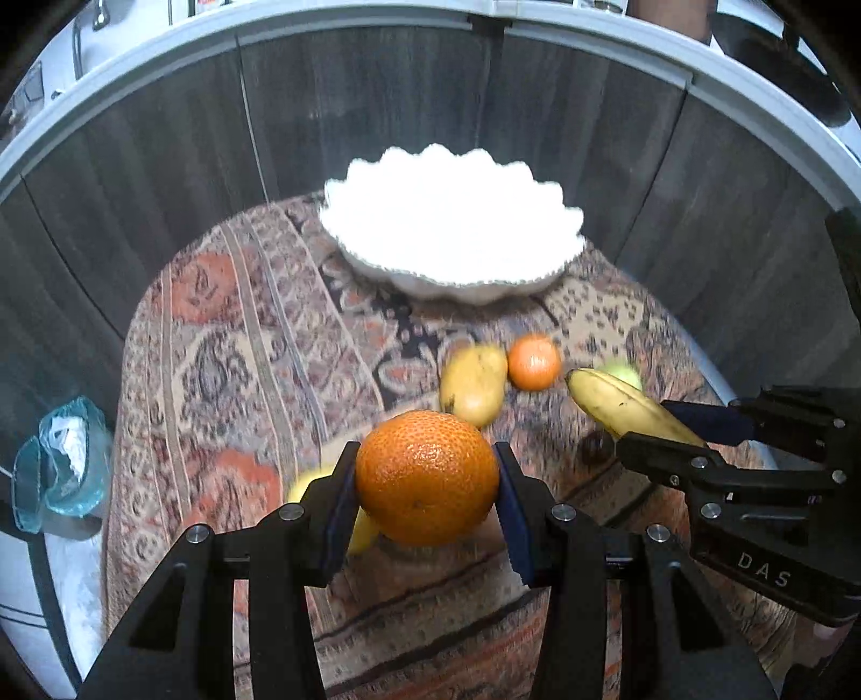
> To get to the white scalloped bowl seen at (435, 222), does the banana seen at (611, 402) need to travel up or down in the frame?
Up.
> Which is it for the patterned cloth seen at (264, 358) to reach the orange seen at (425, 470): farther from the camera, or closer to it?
Closer.
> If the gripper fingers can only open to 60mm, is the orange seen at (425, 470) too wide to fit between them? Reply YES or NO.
NO.
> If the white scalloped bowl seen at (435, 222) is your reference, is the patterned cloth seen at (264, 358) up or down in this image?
Down.
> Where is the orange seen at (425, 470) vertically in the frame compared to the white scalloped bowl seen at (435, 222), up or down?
Down.
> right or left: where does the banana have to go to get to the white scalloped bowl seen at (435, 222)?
Left.
